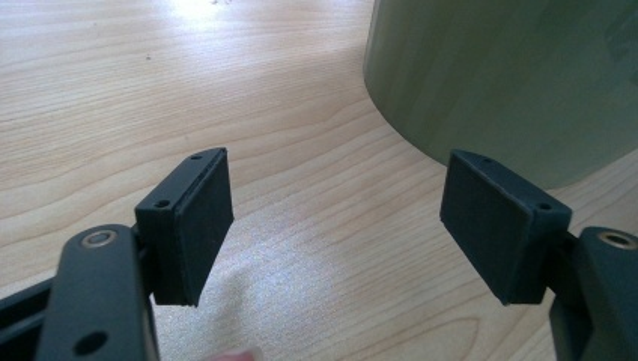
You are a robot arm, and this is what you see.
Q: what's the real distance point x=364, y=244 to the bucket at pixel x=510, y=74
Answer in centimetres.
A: 9.1 cm.
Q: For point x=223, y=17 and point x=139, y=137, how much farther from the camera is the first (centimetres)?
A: 7.0 cm.
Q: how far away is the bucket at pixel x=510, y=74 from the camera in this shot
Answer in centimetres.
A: 12.7 cm.
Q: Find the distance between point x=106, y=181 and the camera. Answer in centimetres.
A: 14.6 cm.
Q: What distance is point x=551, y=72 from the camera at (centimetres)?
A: 11.9 cm.
